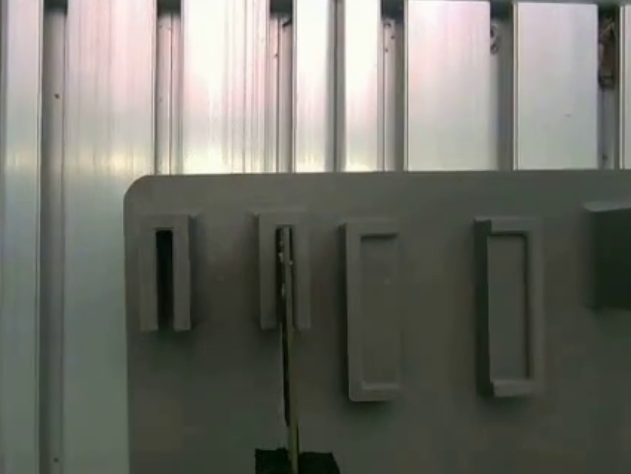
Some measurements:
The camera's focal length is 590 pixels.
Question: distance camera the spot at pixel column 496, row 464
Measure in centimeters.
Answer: 20.8 cm

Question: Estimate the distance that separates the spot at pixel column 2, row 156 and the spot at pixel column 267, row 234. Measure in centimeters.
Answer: 9.9 cm

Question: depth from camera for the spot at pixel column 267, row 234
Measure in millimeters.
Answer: 183 mm

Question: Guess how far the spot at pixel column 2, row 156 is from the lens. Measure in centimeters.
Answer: 19.5 cm

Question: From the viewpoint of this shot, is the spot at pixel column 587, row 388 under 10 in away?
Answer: yes

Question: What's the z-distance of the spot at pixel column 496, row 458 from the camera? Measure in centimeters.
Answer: 20.8 cm

